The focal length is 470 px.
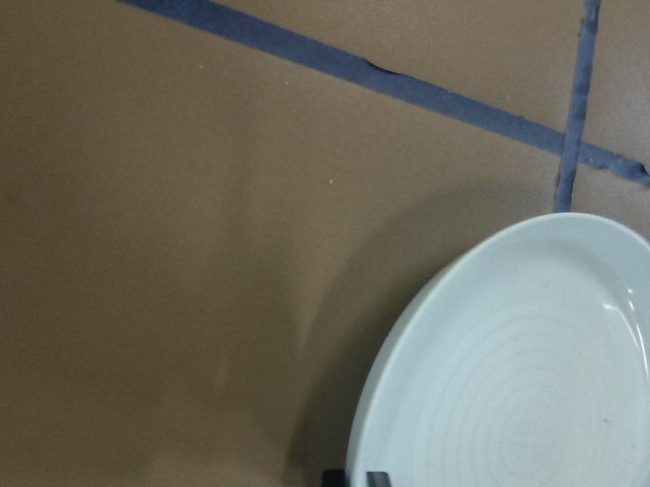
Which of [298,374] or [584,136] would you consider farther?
[584,136]

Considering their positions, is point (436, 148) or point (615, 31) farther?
point (615, 31)

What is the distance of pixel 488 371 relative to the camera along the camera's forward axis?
0.19 metres

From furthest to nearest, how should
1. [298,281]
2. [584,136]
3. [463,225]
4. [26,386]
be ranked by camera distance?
[584,136] → [463,225] → [298,281] → [26,386]

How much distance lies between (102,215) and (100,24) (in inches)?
2.10

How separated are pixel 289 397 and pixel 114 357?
56 mm

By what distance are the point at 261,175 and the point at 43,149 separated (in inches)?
2.39

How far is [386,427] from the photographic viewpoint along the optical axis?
0.544 feet

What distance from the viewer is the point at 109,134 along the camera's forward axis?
133 millimetres

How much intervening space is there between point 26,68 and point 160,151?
0.04 metres

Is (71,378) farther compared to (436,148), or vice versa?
(436,148)

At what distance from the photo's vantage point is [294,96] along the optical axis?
0.15 meters

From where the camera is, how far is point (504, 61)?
0.617 feet

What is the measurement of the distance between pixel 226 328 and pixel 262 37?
93mm

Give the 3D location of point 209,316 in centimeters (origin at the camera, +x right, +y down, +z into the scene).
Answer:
(-3.6, 2.2, 14.6)

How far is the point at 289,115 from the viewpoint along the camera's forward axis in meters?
0.15

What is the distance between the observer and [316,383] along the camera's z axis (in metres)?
0.16

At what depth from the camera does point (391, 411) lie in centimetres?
16.6

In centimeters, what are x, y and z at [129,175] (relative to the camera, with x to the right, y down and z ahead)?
(-5.6, -2.1, 13.6)

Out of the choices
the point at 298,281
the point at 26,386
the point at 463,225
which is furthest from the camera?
the point at 463,225

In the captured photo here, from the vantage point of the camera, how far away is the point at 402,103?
171mm

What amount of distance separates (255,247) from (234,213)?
1.3 centimetres

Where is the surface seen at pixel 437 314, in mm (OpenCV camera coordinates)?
(40, 24, 171)
